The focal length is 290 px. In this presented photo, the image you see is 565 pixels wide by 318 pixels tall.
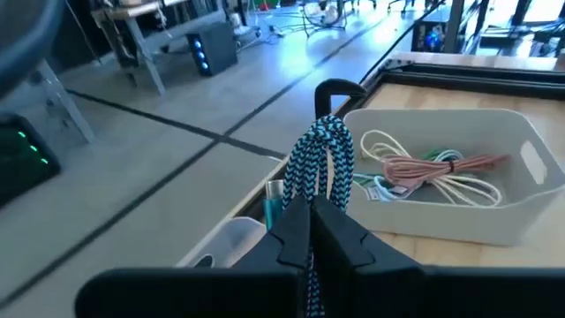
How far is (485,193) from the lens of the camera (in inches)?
11.65

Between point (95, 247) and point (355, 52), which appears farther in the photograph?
point (355, 52)

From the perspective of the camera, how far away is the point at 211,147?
7.184ft

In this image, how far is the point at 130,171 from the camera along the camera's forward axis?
2.10 m

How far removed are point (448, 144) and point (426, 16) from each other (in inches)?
86.59

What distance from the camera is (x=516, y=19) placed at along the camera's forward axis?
2.44 metres

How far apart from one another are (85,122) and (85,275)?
1.66 m

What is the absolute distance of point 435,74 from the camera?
0.56 meters

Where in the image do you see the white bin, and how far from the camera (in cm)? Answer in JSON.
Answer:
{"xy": [441, 172], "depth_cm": 31.2}

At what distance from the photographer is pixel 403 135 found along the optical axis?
0.37 meters

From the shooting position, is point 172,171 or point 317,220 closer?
point 317,220

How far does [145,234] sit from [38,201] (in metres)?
1.05

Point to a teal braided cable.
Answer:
(322, 163)

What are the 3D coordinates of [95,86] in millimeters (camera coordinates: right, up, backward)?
(-2552, 1022, -3830)

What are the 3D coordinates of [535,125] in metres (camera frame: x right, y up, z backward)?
(0.371, 0.053, -0.418)

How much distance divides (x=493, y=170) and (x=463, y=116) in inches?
2.85

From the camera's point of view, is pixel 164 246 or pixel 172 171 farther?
pixel 172 171

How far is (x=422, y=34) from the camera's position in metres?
2.08

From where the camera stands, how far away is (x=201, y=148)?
86.13 inches
